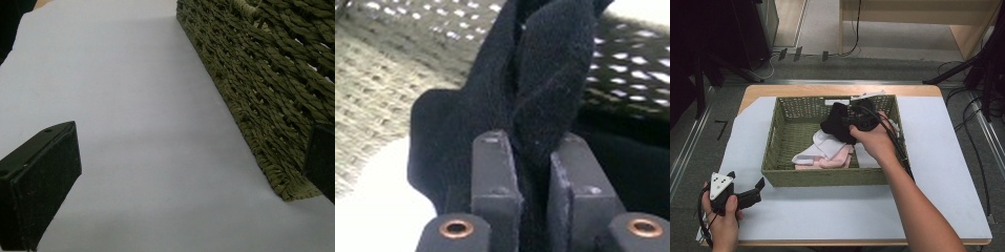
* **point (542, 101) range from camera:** 109 millimetres
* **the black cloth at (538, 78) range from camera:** 116 millimetres
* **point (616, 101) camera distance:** 220 millimetres
